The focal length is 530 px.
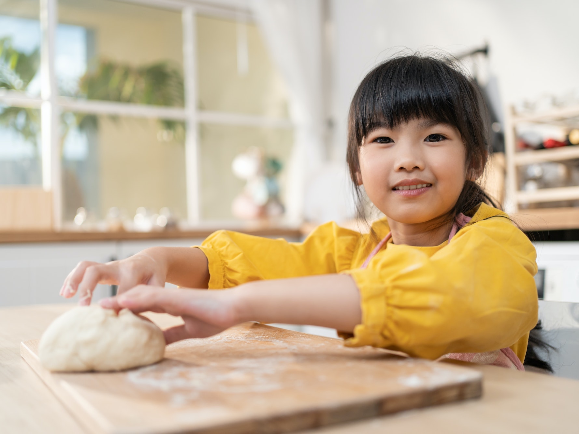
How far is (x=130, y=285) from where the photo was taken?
691 mm

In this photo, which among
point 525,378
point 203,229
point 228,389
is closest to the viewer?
point 228,389

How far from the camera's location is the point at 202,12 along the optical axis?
10.2ft

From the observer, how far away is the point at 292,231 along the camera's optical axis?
2.84 metres

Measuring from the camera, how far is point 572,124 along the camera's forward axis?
196 centimetres

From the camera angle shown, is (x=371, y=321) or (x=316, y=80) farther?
(x=316, y=80)

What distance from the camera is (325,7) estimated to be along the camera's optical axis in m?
3.44

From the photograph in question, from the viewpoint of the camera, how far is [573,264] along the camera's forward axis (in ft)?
5.20

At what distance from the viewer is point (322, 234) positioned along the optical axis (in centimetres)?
101

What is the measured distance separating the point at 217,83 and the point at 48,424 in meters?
2.90

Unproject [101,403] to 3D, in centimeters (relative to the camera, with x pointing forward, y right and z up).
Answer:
(41, -15, -14)

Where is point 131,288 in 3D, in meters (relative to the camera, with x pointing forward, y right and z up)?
(0.64, -0.19, -0.09)

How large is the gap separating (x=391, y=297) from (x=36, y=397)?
0.35 m

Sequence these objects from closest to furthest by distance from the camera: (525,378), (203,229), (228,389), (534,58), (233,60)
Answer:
(228,389)
(525,378)
(534,58)
(203,229)
(233,60)

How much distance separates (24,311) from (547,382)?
3.29 feet

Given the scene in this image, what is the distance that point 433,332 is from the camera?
529mm

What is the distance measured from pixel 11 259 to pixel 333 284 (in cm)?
191

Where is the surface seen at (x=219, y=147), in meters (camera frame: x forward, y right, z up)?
(3.15, -0.42, 0.42)

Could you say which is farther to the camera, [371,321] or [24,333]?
[24,333]

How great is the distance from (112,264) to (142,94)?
2.39m

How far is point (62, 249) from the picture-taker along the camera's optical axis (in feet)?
7.20

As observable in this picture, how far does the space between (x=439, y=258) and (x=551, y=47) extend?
6.49 feet

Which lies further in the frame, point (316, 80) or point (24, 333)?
point (316, 80)
